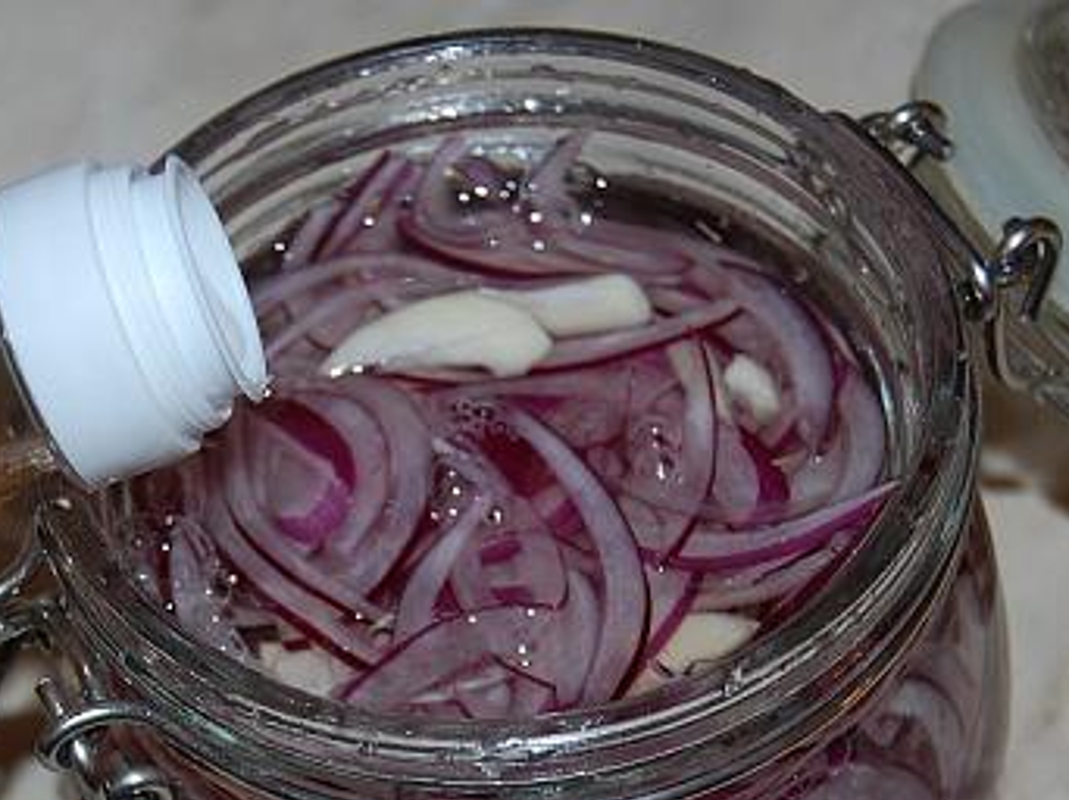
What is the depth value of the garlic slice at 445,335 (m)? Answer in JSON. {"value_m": 0.442}
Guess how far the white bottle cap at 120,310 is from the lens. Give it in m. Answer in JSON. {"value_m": 0.370}
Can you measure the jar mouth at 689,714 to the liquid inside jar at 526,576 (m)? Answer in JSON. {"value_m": 0.038}
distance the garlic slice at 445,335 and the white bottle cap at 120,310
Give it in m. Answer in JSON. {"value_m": 0.079}
